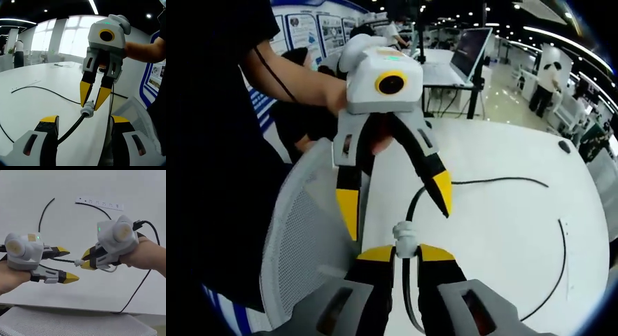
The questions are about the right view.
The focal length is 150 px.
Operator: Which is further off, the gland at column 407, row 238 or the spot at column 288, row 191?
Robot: The spot at column 288, row 191.
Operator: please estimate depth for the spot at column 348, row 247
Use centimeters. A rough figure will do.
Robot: ~27 cm.
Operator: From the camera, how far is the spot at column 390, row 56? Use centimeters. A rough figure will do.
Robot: ~9 cm.
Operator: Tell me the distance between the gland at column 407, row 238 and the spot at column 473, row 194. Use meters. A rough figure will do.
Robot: ~0.28 m.
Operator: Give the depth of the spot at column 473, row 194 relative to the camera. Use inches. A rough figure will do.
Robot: ~13 in.
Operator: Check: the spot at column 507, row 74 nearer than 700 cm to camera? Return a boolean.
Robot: True
